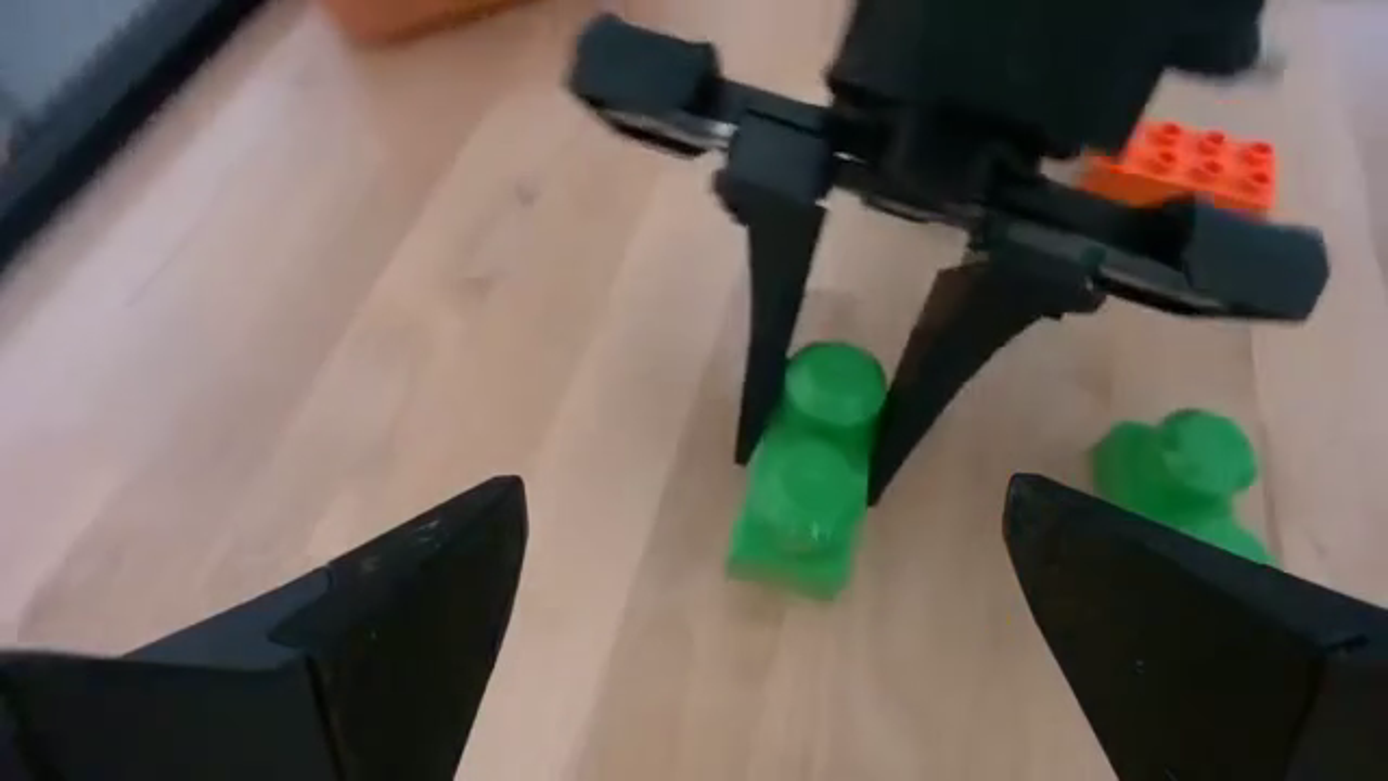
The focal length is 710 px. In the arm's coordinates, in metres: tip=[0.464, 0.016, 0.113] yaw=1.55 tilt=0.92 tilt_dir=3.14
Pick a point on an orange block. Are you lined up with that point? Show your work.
Orange block: pixel (1178, 161)
Where the gripper would land, going straight down: (746, 670)
Gap right in the picture ≈ 0.166 m
Gap up in the picture ≈ 0.169 m
Picture right, in the arm's axes = (cos(yaw), sin(yaw)) = (cos(1.55), sin(1.55)) = (0.021, 1.000)
Picture up, in the arm's axes = (-sin(yaw), cos(yaw)) = (-1.000, 0.021)
Move = gap right * picture right + gap up * picture up = 0.166 * (0.021, 1.000) + 0.169 * (-1.000, 0.021) = (-0.166, 0.170) m
Goal = tip + move = (0.464, 0.016) + (-0.166, 0.170) = (0.298, 0.186) m
Distance to move = sqrt((-0.166)^2 + 0.170^2) = 0.238 m
Lined up (within 0.02 m)? 0.238 >= 0.02, so no
